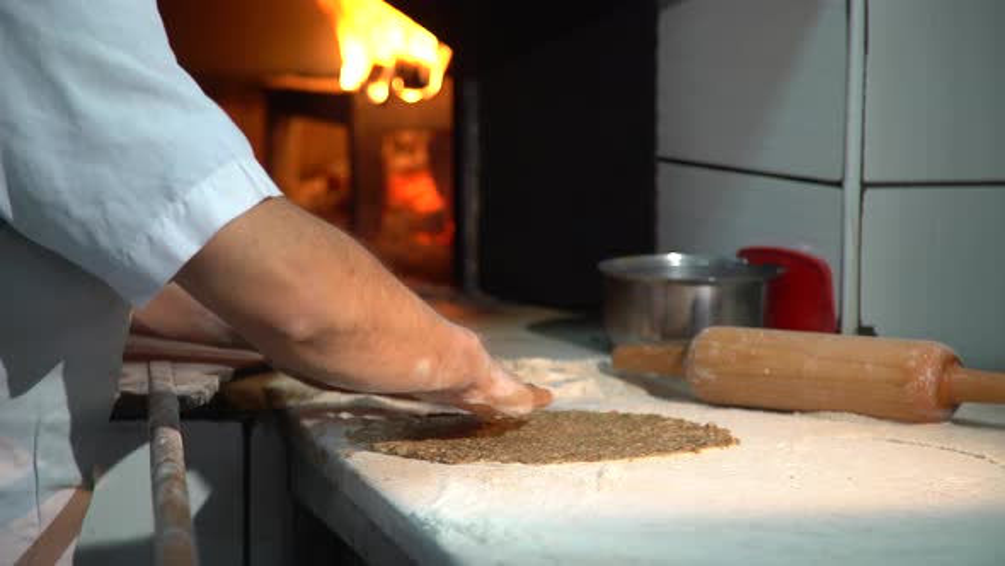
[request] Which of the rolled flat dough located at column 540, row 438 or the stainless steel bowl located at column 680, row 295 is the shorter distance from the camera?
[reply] rolled flat dough
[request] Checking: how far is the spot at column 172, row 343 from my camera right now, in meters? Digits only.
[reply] 1.97
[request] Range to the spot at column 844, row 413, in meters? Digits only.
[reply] 1.79
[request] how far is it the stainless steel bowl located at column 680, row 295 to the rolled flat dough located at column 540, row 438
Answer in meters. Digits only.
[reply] 0.35
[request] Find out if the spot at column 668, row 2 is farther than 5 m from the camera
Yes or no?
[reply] No.
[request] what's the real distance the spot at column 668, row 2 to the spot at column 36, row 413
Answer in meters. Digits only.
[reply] 1.07
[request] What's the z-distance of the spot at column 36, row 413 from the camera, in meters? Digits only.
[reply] 1.48
